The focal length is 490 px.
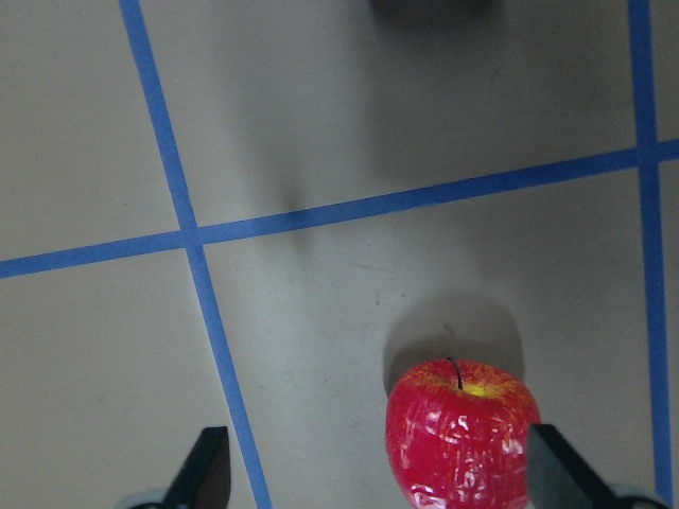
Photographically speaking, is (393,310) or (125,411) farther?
(125,411)

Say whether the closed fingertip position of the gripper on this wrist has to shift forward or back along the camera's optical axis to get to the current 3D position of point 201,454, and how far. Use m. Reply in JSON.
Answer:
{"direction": "back", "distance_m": 0.033}

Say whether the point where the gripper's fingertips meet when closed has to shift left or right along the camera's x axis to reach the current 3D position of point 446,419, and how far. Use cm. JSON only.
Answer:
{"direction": "right", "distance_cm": 3.4}

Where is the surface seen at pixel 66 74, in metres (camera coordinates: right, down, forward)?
(-0.140, -0.090, 0.247)

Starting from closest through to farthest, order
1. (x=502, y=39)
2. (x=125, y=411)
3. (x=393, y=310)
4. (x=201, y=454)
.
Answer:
(x=201, y=454) < (x=502, y=39) < (x=393, y=310) < (x=125, y=411)

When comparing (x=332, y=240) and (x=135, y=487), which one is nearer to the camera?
(x=332, y=240)

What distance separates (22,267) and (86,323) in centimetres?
4.6

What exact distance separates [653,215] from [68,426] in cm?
35.3

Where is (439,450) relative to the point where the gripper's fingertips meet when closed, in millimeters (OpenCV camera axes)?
(31, 29, 59)

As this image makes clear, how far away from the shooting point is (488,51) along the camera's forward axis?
0.23 metres

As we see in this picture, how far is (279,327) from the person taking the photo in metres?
0.28

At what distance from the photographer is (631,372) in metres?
0.27

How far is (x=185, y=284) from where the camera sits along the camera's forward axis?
0.892 ft

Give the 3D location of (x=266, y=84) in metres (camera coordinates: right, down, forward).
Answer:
(-0.038, -0.084, 0.243)

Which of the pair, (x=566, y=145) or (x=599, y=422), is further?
(x=599, y=422)

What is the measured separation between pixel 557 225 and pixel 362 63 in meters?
0.13

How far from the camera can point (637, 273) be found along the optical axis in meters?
0.26

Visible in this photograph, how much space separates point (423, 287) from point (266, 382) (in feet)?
0.35

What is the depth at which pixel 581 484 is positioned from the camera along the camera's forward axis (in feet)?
0.37

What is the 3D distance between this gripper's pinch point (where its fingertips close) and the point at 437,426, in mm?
72

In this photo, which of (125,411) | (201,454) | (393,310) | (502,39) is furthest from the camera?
(125,411)

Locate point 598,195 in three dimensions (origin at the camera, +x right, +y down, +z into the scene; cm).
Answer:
(12.9, -2.9, 24.8)

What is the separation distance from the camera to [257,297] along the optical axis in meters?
0.27

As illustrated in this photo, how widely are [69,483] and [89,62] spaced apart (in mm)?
255

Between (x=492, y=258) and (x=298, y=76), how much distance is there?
0.446 feet

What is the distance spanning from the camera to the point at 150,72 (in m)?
0.24

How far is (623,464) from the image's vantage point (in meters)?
0.28
